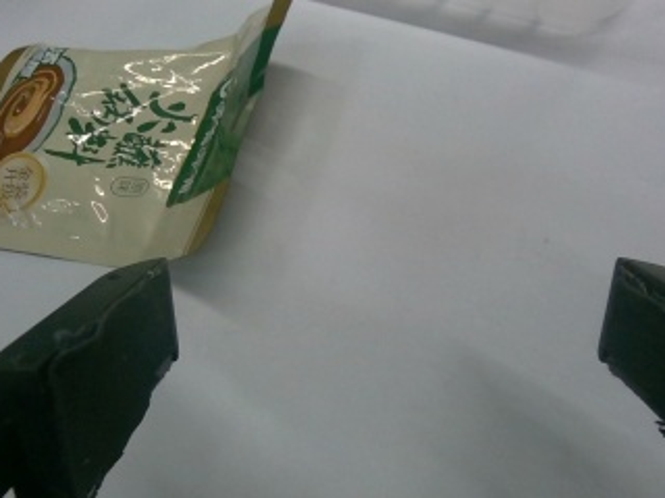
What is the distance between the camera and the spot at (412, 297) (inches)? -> about 5.9 in
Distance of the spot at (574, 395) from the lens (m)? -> about 0.127 m
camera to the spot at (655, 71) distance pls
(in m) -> about 0.181 m
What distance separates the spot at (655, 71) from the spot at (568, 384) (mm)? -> about 141 mm
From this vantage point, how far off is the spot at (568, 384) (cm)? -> about 12.9 cm
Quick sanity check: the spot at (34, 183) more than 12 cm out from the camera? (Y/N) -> Y
